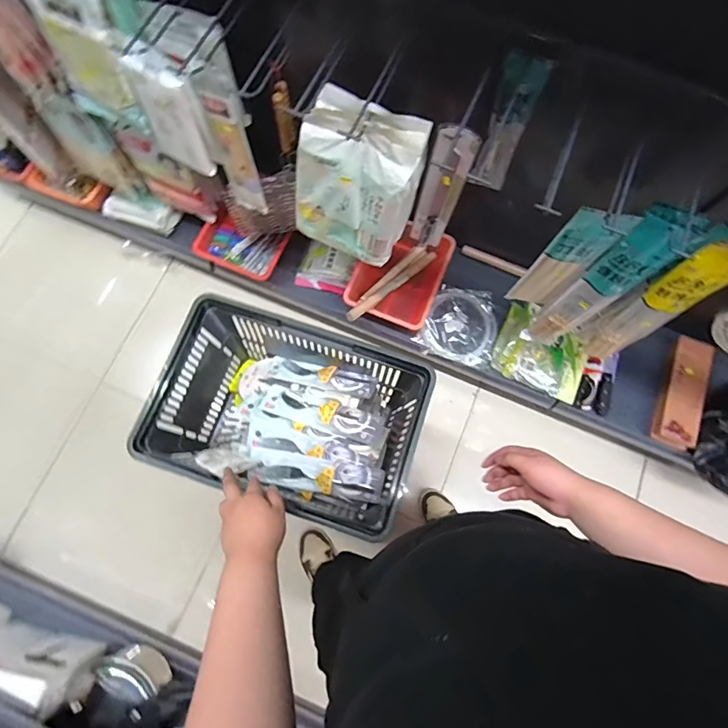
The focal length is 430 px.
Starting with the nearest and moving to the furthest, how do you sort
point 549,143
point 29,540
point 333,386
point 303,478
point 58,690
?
point 303,478
point 333,386
point 58,690
point 549,143
point 29,540

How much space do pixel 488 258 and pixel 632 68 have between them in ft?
2.296

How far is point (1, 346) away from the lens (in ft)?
5.900

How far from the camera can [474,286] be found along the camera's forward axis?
1450mm

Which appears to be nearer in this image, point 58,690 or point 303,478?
point 303,478

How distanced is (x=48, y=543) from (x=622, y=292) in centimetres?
186.4

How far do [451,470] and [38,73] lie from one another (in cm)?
150.4

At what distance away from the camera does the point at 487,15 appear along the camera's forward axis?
2.567 ft

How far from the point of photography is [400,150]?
2.499ft

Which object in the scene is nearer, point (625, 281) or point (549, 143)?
point (625, 281)

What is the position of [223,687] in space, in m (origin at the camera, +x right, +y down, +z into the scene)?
(-0.126, 0.289, 0.387)

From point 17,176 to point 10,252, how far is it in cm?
51.4

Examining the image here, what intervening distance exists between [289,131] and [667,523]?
0.925m

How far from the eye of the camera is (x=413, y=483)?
143.0 cm

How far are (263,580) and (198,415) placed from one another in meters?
0.658

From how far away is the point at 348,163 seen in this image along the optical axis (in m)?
0.810

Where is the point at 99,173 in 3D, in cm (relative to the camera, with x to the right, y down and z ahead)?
(-78.0, -56.0, 127.3)

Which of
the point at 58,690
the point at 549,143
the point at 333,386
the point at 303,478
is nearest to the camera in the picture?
the point at 303,478

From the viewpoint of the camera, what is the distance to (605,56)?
807mm

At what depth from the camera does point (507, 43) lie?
0.790 m

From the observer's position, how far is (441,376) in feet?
4.984

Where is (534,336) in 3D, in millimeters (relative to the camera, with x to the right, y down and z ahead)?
(443, -72, 1120)

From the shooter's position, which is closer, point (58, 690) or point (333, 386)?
point (333, 386)
